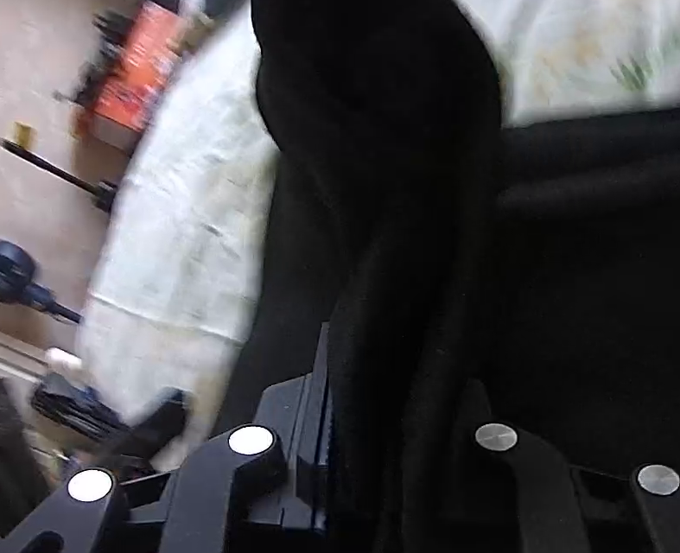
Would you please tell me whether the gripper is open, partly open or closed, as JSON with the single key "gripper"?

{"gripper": "partly open"}

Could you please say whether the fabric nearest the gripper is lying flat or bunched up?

Bunched up.

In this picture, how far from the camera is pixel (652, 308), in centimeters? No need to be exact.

11

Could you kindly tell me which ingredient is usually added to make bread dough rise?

Yeast.

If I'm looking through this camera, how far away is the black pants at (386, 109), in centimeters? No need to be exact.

11

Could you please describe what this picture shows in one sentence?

A dark robotic gripper is at a piece of black fabric, part of it raised between the fingers, above a white patterned cloth, with assorted items on the floor in the background.

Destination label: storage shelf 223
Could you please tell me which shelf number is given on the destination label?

Shelf 223.

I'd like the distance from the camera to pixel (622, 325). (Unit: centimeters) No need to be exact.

12

